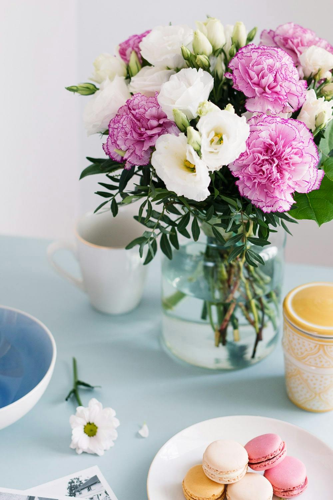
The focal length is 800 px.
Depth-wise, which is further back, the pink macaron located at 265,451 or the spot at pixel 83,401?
the spot at pixel 83,401

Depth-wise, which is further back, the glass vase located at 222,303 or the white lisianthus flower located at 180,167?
the glass vase

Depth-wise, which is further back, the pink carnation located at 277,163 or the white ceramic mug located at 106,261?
the white ceramic mug

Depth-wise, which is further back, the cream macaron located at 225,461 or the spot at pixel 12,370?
the spot at pixel 12,370

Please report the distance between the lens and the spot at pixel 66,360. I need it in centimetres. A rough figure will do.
97 cm

